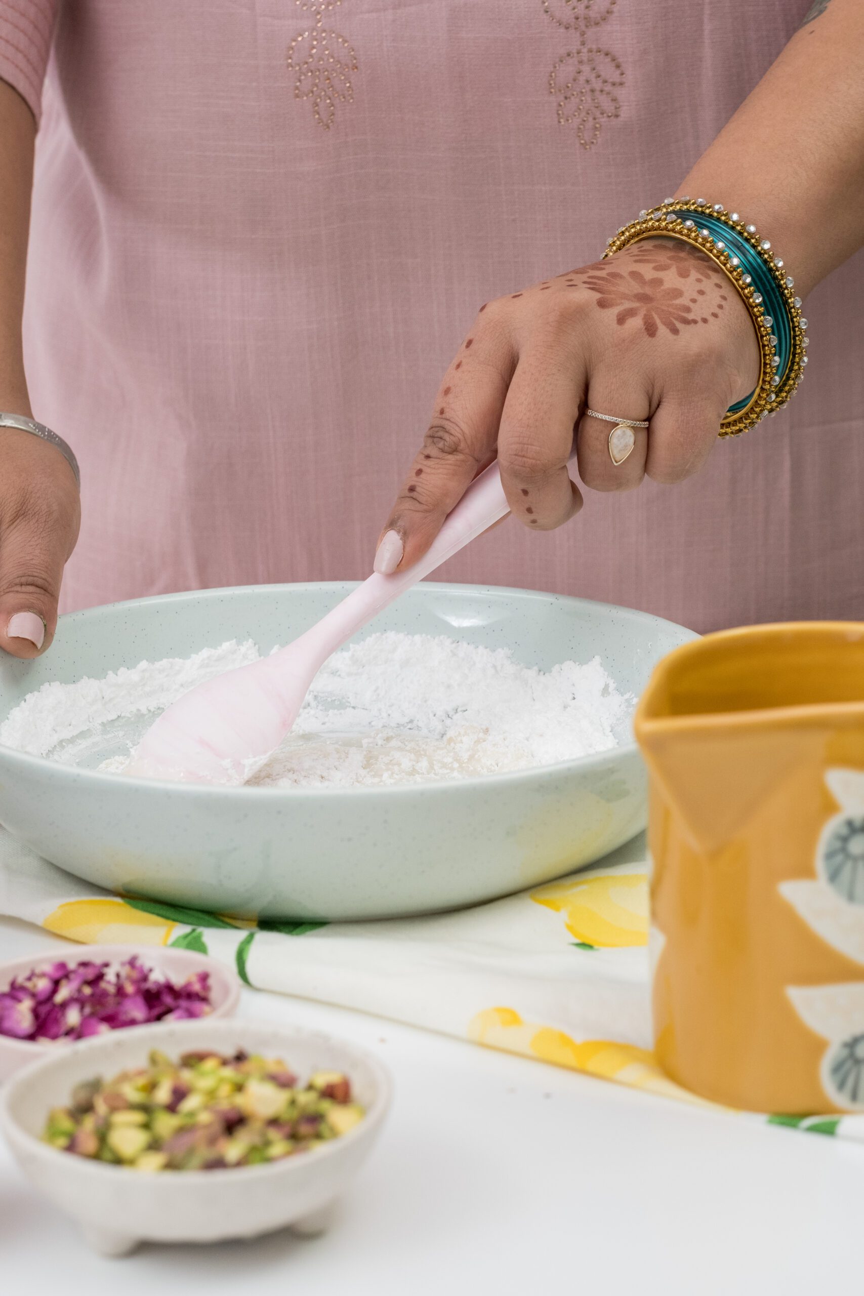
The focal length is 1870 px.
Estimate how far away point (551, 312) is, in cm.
53.3
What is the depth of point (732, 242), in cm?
54.7
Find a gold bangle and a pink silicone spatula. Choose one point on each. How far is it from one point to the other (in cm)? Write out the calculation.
Gold bangle: at (744, 287), depth ≈ 54.6 cm
Pink silicone spatula: at (284, 677), depth ≈ 56.8 cm
Offset across the image ≈ 17.8 cm
Depth offset = 56.8 - 54.6 = 2.2 cm
Total distance = sqrt(offset across the image^2 + depth offset^2) = sqrt(17.8^2 + 2.2^2) = 17.9 cm
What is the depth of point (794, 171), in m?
0.555
